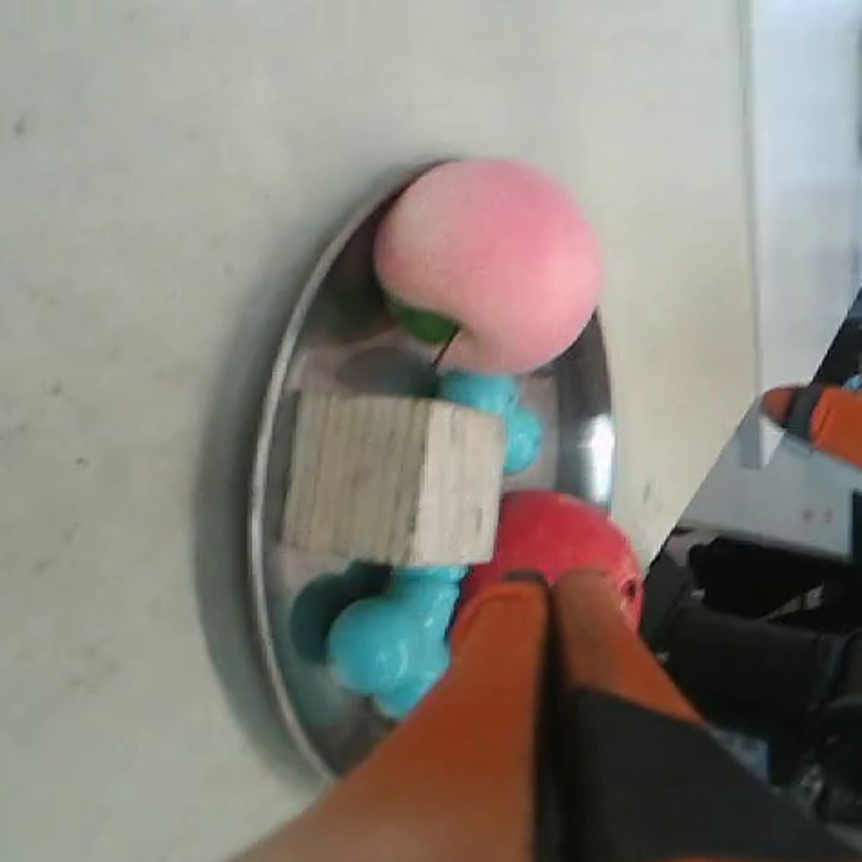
**Question:** You're trying to reach the plate at (260, 525). Move left or right?
**Answer:** left

**Question:** Teleop check — nudging the hand 200 millimetres forward, would it still be short of the plate at (260, 525)? Write 1 for yes and 0 for no.
**Answer:** 0

